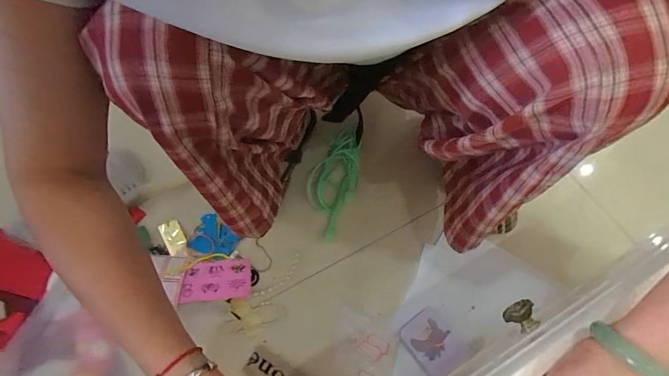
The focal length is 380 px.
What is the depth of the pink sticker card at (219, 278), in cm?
56.9
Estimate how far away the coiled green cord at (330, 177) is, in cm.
64.0
